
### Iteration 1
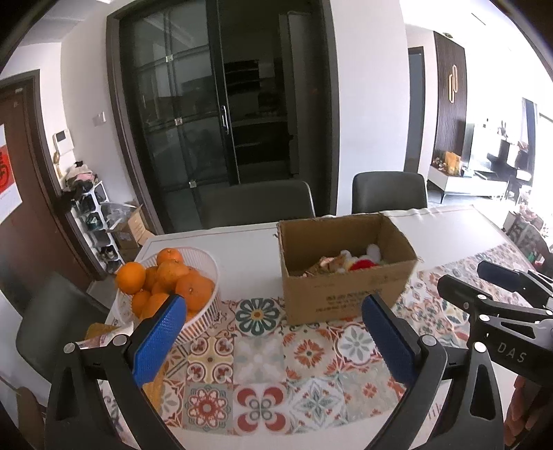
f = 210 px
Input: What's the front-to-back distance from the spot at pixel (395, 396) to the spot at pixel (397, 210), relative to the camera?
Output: 45.3 cm
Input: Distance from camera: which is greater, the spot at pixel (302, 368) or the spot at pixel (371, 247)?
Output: the spot at pixel (371, 247)

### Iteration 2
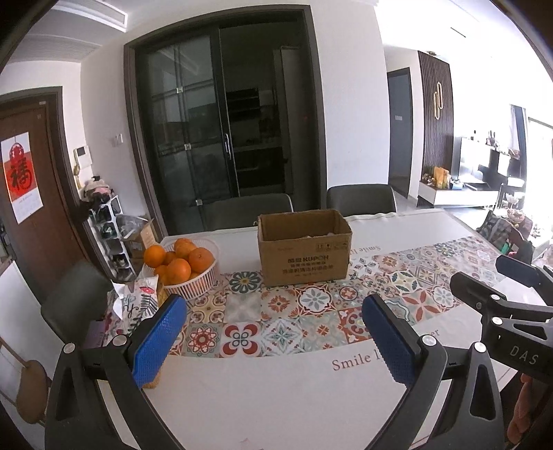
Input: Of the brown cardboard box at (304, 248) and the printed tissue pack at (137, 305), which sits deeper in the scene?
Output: the brown cardboard box
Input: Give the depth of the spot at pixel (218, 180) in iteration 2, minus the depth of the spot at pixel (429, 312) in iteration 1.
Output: 134.9 cm
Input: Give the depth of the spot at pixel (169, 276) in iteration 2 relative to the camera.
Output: 49.3 cm
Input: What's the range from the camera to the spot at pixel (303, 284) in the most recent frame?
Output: 57.2 cm
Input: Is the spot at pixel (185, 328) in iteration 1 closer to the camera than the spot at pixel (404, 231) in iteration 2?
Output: yes
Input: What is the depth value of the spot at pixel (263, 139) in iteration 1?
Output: 154.4 cm
